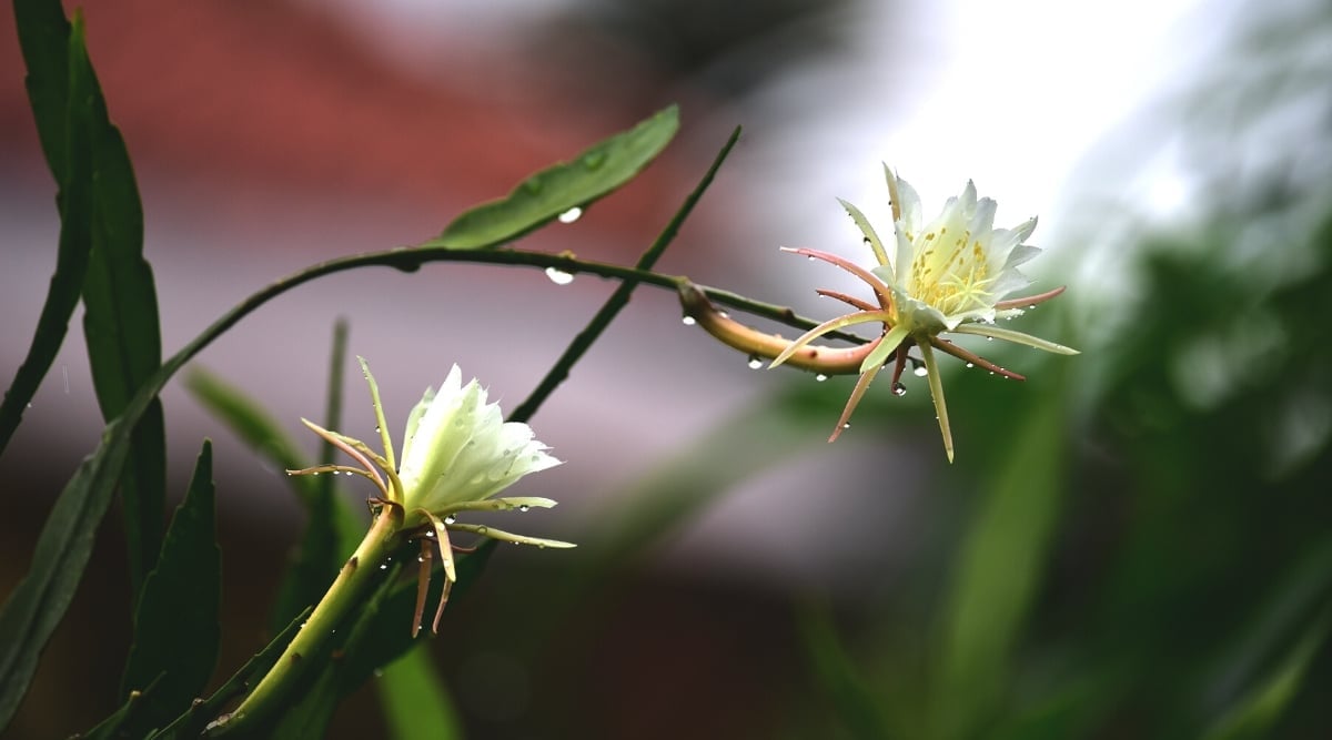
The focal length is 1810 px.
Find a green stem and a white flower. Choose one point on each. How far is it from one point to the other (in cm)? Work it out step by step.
Green stem: at (618, 294), depth ≈ 40.6 cm
White flower: at (934, 291), depth ≈ 38.2 cm
Offset in the image plane ≈ 6.7 cm
Depth offset = 40.6 - 38.2 = 2.4 cm
Distance = √(offset in the image plane² + depth offset²) = √(6.7² + 2.4²) = 7.1 cm
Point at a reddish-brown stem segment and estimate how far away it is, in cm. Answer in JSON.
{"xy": [768, 341], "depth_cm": 37.7}
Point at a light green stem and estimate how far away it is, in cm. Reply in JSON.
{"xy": [319, 626], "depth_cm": 35.2}
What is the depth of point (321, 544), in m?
0.476
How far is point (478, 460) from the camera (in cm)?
35.4
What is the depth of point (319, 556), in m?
0.472
